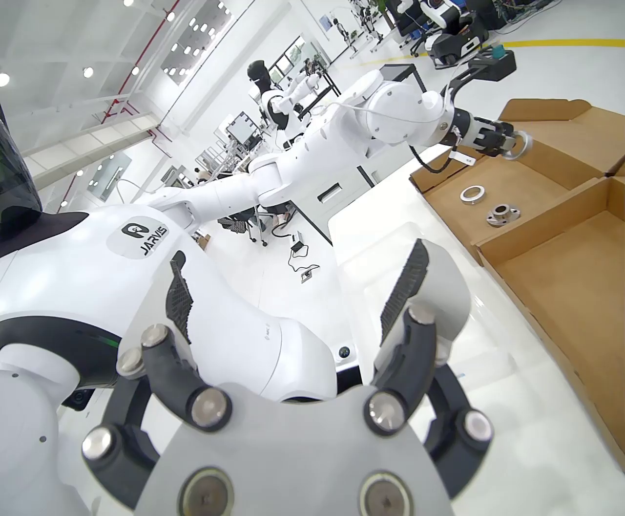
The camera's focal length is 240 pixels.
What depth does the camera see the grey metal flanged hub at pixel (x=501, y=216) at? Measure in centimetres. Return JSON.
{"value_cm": 43.4}

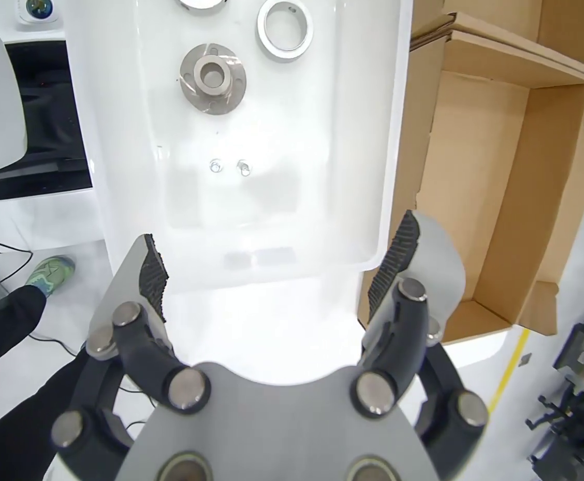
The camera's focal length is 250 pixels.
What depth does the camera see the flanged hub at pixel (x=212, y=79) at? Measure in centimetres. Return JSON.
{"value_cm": 18.9}

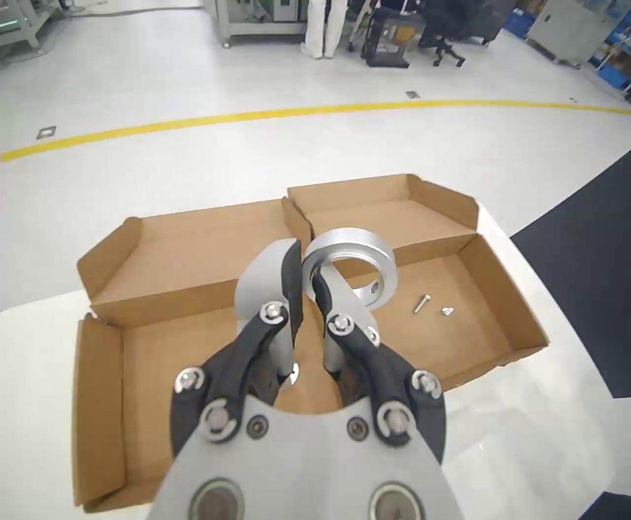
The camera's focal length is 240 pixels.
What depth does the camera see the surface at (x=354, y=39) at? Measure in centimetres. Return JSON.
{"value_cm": 239.5}

